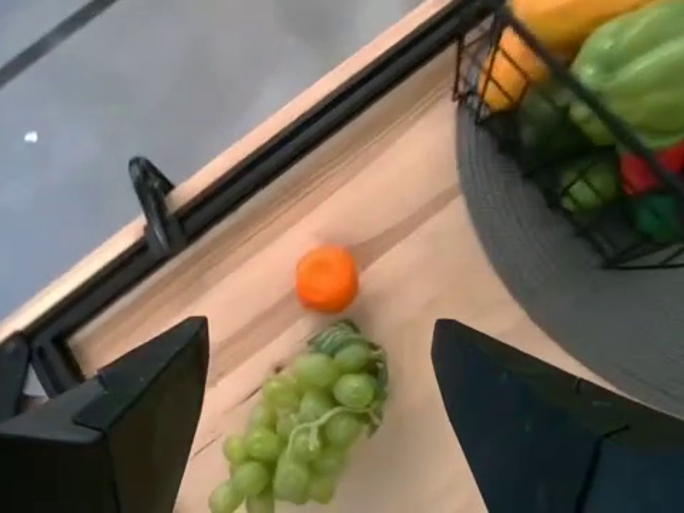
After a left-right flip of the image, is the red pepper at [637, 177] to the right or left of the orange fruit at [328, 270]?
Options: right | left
left
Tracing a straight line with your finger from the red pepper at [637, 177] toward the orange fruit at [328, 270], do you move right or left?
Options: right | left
left
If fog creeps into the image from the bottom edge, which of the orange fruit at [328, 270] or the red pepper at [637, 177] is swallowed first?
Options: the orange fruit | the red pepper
the orange fruit
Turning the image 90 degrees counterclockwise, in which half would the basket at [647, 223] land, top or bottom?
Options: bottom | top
top
